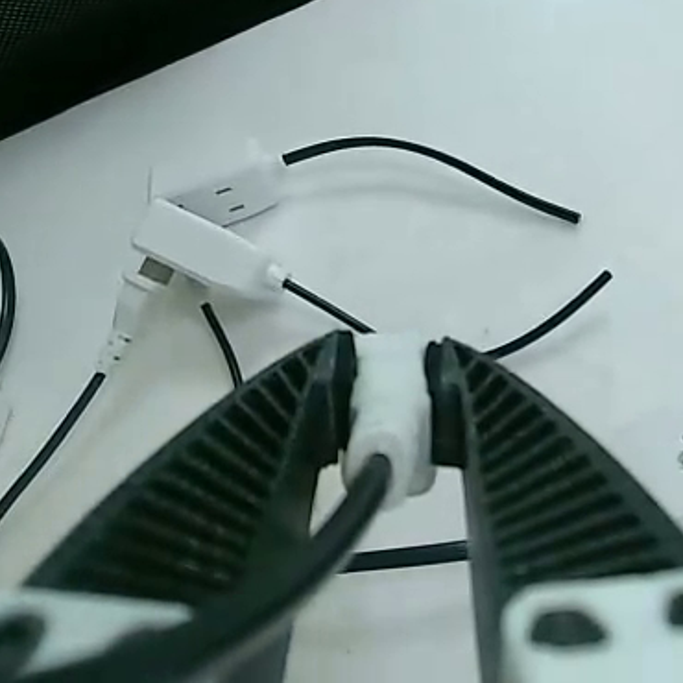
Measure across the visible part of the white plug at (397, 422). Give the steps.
Actual size ≈ 1.2 cm
Opposite edges: (352, 424), (431, 421)
Apparent size = √((431 - 352)² + (424 - 421)²) = 79 px
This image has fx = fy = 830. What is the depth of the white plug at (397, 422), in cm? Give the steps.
Distance from the camera = focal length · actual size / apparent size = 830 · 1.2 / 79 = 12.6 cm
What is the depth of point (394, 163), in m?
0.346
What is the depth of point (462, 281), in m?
0.303
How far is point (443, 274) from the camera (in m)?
0.308
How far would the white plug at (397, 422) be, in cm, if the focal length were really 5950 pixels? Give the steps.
Distance from the camera = focal length · actual size / apparent size = 5950 · 1.2 / 79 = 90.4 cm
